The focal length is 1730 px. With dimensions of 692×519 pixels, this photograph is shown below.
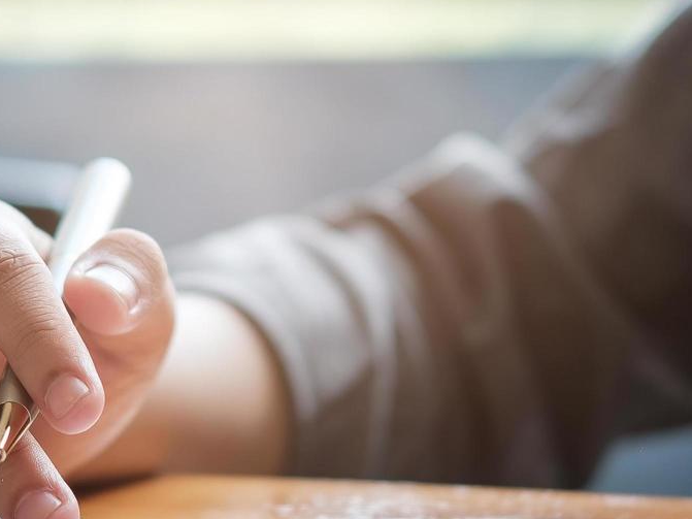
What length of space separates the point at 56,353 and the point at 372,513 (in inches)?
6.2

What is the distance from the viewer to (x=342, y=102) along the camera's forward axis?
1492mm

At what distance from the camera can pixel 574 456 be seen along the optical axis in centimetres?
92

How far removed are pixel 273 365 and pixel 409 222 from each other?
0.49 feet

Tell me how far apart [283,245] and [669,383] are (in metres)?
0.23

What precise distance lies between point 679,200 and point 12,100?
0.84m

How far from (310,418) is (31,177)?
0.30m

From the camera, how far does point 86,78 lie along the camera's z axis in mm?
1552

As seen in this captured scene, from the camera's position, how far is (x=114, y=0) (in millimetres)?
1525

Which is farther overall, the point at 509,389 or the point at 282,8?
the point at 282,8

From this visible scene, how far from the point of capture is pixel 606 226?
89cm

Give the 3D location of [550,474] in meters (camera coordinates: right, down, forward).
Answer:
(0.11, 0.11, 0.91)

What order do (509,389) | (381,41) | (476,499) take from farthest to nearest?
(381,41)
(509,389)
(476,499)

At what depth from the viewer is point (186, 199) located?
1541mm

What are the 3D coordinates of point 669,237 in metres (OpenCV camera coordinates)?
(0.17, -0.01, 0.90)

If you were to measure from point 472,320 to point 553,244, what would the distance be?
61mm

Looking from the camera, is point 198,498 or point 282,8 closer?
point 198,498

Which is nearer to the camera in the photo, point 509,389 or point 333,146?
point 509,389

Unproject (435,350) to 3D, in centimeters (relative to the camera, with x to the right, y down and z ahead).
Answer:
(4, 5, 86)

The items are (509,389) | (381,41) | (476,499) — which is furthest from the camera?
(381,41)

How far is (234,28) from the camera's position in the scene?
4.89 ft

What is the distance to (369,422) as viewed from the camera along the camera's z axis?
791mm

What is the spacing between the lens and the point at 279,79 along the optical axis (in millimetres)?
1500
